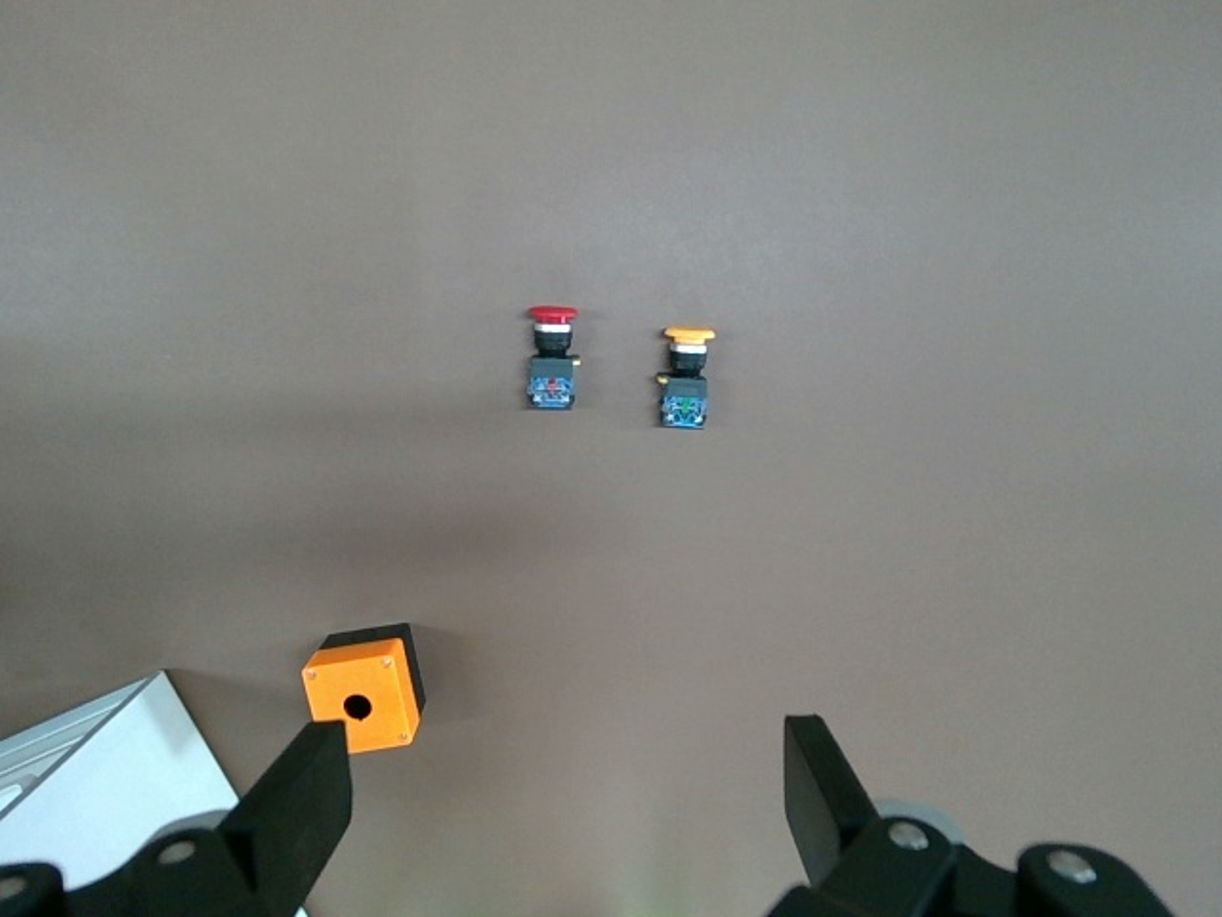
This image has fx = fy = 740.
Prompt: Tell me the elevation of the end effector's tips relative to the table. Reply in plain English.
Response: The tips are 0.447 m up.

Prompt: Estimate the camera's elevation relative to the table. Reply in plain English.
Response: It's 0.596 m up.

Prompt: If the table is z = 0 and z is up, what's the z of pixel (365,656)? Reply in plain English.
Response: It's 0.056 m up.

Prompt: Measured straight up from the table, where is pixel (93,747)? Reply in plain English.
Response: It's 0.114 m up.

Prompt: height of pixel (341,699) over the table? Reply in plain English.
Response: It's 0.063 m up.

